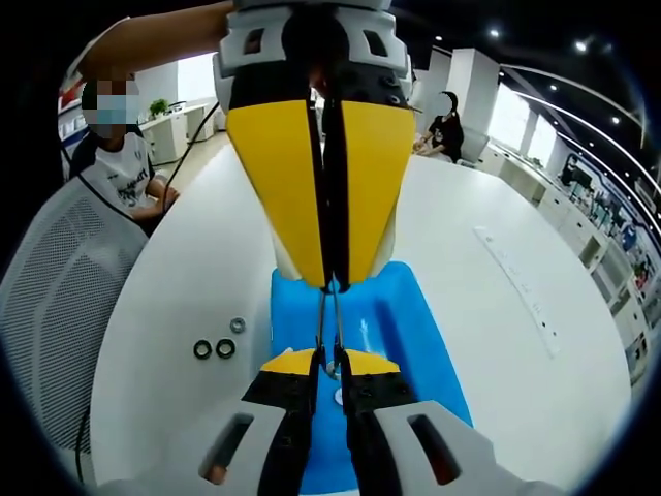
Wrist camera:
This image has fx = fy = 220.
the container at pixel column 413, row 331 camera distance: 169 millimetres.
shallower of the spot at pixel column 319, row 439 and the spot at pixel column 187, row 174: The spot at pixel column 319, row 439.
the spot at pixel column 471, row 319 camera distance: 213 millimetres.
